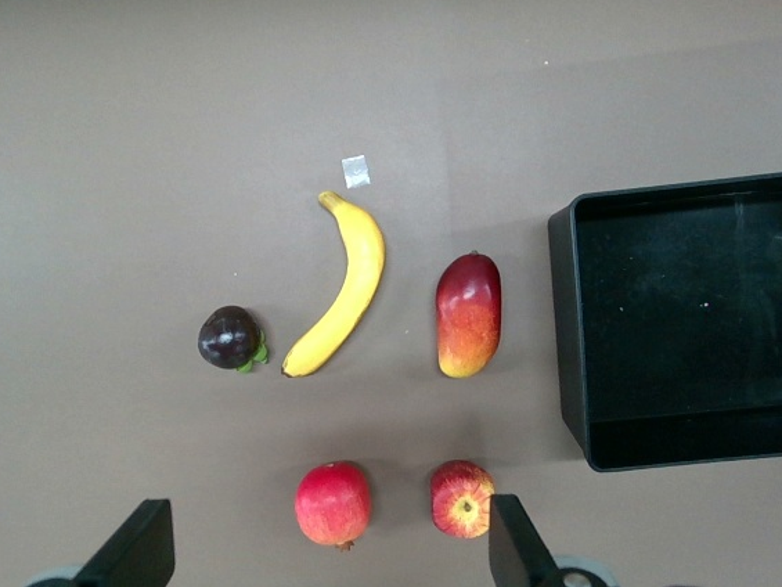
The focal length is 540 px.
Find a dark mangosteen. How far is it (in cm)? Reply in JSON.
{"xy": [231, 338], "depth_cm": 51.2}
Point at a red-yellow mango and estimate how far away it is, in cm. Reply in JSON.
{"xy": [469, 314], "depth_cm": 49.9}
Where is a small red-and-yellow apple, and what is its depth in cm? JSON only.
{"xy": [460, 499], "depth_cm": 51.4}
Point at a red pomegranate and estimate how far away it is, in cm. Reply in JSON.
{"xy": [334, 503], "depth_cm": 51.0}
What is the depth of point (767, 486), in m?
0.558
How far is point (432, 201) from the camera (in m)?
0.544
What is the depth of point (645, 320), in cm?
54.4
